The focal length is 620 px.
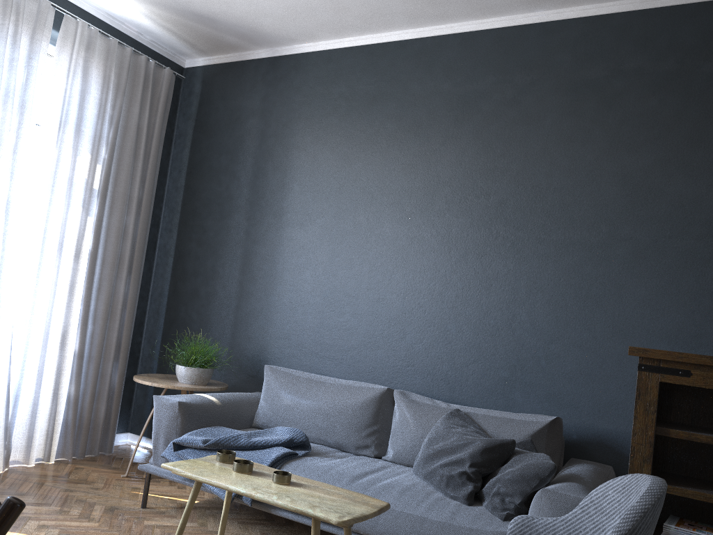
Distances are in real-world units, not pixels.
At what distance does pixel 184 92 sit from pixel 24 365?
7.83ft

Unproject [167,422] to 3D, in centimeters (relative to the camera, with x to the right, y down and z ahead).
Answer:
(-101, 77, 329)

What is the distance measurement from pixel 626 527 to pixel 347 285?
8.53 feet

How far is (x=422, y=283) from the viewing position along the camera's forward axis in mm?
3665

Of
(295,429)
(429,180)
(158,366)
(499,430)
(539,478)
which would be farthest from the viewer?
(158,366)

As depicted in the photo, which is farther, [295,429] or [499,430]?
[295,429]

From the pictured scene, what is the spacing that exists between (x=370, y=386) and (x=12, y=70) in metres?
2.70

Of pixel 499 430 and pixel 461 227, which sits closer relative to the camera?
pixel 499 430

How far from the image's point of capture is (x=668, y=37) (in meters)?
3.17

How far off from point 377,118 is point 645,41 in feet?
5.17

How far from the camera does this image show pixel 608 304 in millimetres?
3151

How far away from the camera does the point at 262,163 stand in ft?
14.4

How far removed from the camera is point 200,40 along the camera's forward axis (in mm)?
4462

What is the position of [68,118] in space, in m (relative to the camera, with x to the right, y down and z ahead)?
(-1.78, -0.98, 3.82)

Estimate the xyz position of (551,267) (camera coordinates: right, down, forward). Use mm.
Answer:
(1047, -51, 3311)

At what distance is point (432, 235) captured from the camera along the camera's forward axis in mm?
3675

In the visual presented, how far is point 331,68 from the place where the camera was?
4190 millimetres

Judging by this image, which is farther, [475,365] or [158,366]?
[158,366]

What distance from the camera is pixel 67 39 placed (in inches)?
151

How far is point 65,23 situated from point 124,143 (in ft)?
2.63

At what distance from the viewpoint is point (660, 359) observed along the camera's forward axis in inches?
103

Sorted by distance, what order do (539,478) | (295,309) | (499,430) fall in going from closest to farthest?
(539,478)
(499,430)
(295,309)

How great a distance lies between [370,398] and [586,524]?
5.35 ft
